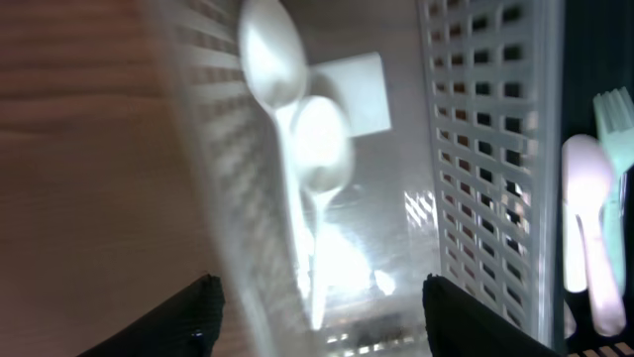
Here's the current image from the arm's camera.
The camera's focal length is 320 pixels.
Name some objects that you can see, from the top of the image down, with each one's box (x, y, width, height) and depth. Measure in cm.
white spoon: [239, 0, 70, 275]; 17.9 cm
mint green fork: [593, 88, 41, 208]; 19.4 cm
white spoon: [291, 96, 63, 234]; 19.6 cm
white spoon: [563, 135, 63, 201]; 20.1 cm

